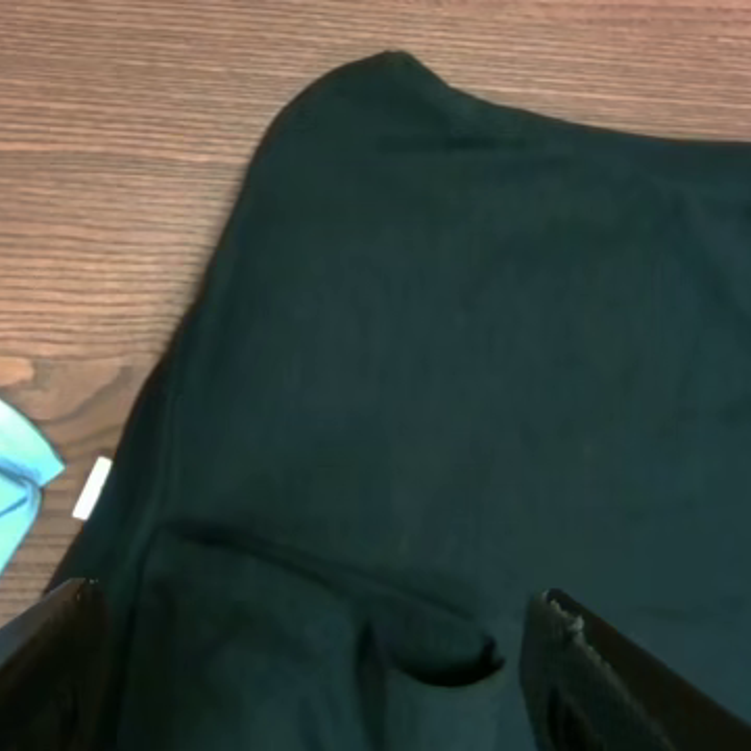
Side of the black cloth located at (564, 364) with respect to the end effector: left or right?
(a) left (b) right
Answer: b
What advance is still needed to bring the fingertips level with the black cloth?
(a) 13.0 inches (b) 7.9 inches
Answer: b
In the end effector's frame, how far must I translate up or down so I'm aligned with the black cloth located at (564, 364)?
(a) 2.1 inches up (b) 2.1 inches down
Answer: b
